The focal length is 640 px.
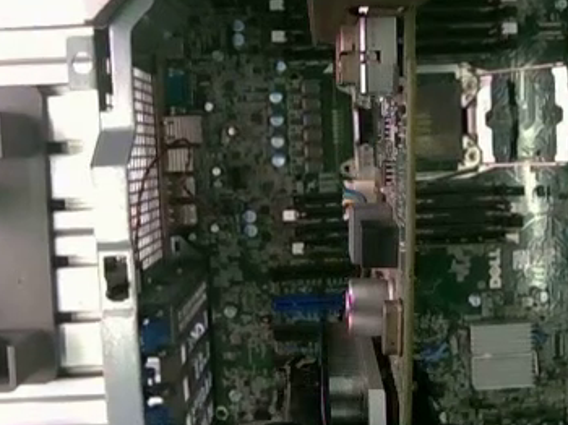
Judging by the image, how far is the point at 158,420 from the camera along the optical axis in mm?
322

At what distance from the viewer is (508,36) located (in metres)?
0.394

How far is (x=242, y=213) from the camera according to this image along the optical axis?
427 millimetres

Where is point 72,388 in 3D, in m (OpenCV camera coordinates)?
(-0.150, 0.125, 0.468)

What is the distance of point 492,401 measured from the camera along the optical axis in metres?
0.431

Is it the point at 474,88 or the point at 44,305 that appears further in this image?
the point at 44,305

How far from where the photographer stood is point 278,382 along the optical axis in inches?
17.19

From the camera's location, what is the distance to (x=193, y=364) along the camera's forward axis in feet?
1.247

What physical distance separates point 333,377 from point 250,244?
0.308m

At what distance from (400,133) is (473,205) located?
316 mm

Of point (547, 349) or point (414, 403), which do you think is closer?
point (414, 403)

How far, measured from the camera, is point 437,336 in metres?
0.428

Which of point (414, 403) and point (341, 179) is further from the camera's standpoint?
point (341, 179)

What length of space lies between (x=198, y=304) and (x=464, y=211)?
18.2 centimetres

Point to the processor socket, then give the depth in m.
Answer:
(523, 111), 0.402 m

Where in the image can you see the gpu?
[401, 203]

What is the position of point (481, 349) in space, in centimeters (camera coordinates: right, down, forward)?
(13.3, 9.2, 42.5)

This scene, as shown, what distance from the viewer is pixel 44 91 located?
0.449 metres

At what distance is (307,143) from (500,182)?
5.15 inches

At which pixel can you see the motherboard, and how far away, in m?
[250,153], 0.424 m
